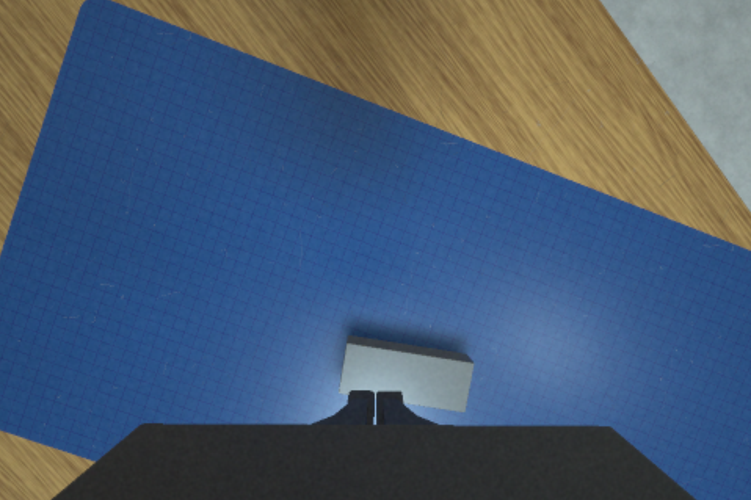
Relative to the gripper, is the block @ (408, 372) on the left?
no
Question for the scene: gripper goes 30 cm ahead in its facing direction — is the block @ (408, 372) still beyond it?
no
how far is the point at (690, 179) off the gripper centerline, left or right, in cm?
right by 23.4 cm
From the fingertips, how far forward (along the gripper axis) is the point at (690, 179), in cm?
14.8 cm
